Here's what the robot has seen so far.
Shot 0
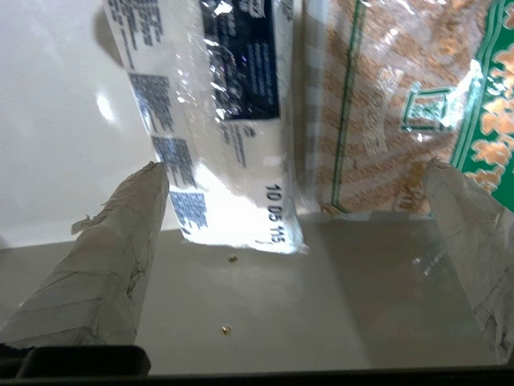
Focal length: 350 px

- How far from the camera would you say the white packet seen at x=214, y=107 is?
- About 19.6 cm.
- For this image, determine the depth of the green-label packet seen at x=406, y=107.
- About 19.9 cm.
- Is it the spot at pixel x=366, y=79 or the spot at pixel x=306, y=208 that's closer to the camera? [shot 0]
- The spot at pixel x=366, y=79.
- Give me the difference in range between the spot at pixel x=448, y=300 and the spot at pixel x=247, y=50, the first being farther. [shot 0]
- About 6.4 cm.
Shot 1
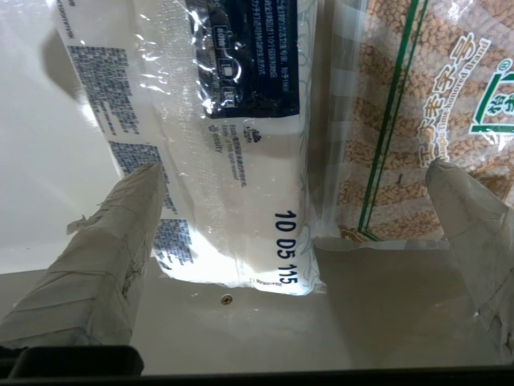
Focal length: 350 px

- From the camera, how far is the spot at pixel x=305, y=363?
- About 19.1 cm.
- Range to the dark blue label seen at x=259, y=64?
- About 11.8 cm.
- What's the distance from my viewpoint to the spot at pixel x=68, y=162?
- About 19.1 cm.
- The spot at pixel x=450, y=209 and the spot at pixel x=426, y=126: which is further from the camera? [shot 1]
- The spot at pixel x=426, y=126.
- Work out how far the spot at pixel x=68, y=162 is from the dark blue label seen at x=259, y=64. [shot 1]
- About 12.9 cm.
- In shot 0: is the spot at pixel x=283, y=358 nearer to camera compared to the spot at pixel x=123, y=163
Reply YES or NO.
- YES.
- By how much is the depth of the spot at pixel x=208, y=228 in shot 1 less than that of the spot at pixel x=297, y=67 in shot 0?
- 4.1 cm.
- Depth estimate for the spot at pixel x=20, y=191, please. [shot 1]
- About 20.8 cm.
